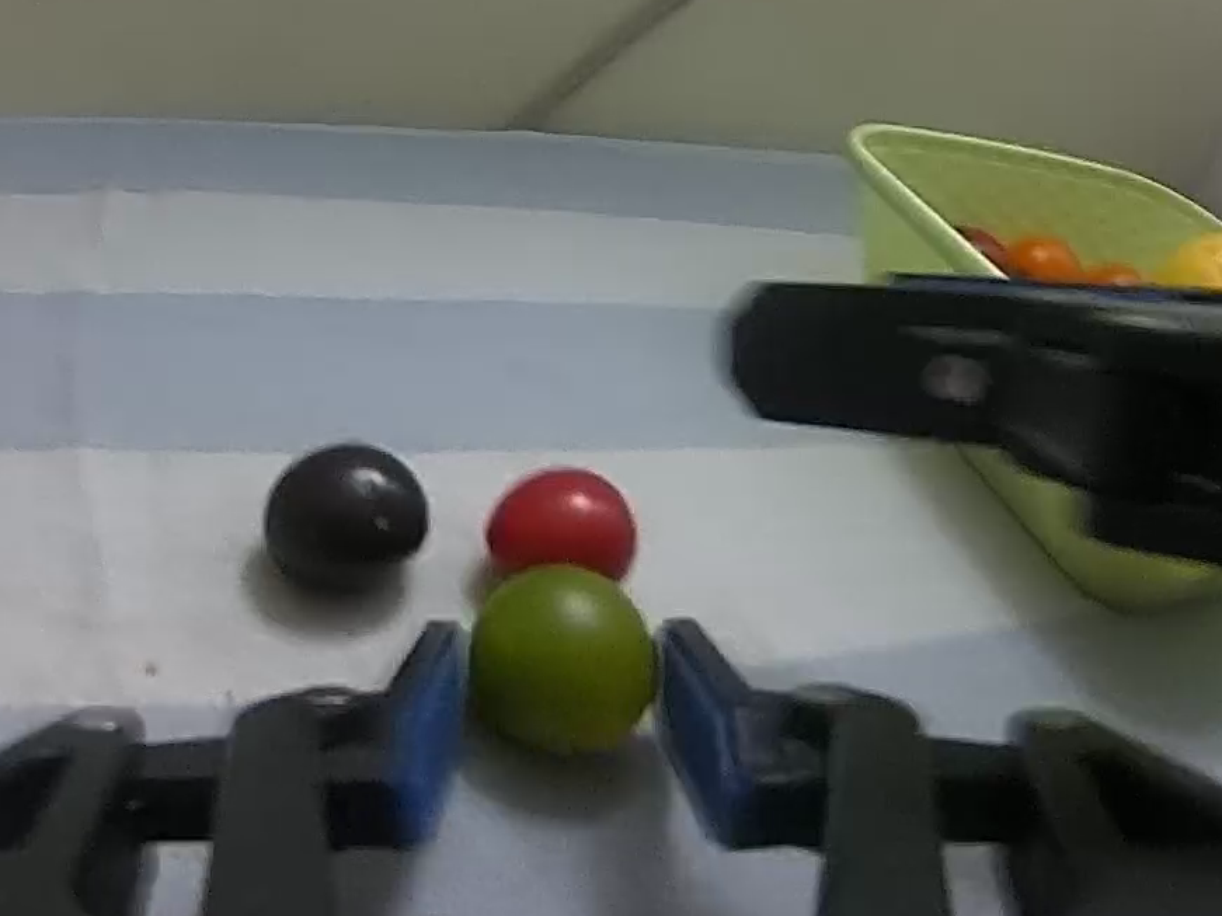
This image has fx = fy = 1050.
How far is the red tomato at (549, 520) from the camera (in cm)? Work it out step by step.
Physical size ≈ 2.6 cm
Endpoints: (489, 516), (636, 527)
Apparent size = √((636 − 489)² + (527 − 516)²) = 147 px
Distance from the camera = focal length × physical size ÷ apparent size = 1050 × 2.6 ÷ 147 = 18.6 cm
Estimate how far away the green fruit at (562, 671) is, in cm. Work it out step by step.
Physical size ≈ 2.8 cm
Endpoints: (562, 566), (562, 753)
Apparent size = 753 − 566 = 187 px
Distance from the camera = focal length × physical size ÷ apparent size = 1050 × 2.8 ÷ 187 = 15.7 cm
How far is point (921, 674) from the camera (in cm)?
19.5
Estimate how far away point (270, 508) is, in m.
0.18
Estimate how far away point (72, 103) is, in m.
0.33
